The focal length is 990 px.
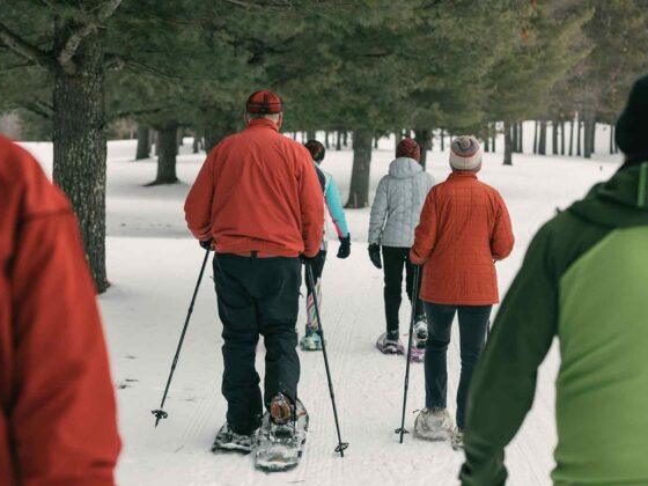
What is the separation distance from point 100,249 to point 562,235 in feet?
30.9

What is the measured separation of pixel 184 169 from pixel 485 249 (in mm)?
34143

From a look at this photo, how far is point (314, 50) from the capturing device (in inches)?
673

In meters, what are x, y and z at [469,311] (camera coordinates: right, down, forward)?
(0.89, 0.42, 6.04)

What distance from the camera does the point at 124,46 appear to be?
1099 centimetres

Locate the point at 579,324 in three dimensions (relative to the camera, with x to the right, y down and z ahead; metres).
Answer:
(0.54, 0.17, 2.10)

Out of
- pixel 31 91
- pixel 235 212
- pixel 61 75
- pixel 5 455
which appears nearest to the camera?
pixel 5 455

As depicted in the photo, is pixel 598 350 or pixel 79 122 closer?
pixel 598 350

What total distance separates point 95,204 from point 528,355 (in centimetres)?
903

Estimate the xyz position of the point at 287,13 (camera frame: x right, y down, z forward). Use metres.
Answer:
(-0.37, -2.34, 10.08)

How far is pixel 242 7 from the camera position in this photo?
10.4m

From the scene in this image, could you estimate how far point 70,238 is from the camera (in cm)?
182

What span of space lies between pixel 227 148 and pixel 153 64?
5936 millimetres

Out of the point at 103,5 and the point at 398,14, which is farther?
the point at 398,14

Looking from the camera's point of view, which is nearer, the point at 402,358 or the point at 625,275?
the point at 625,275

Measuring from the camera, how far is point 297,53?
17.2m

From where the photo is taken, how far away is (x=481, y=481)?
225 cm

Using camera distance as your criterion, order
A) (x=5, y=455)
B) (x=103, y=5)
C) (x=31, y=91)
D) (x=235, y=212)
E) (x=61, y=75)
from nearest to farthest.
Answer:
1. (x=5, y=455)
2. (x=235, y=212)
3. (x=103, y=5)
4. (x=61, y=75)
5. (x=31, y=91)

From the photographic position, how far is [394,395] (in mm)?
7371

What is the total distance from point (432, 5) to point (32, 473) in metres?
15.5

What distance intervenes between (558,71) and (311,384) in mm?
23553

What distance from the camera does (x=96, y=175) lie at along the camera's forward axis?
10659 mm

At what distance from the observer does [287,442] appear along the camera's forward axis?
5715mm
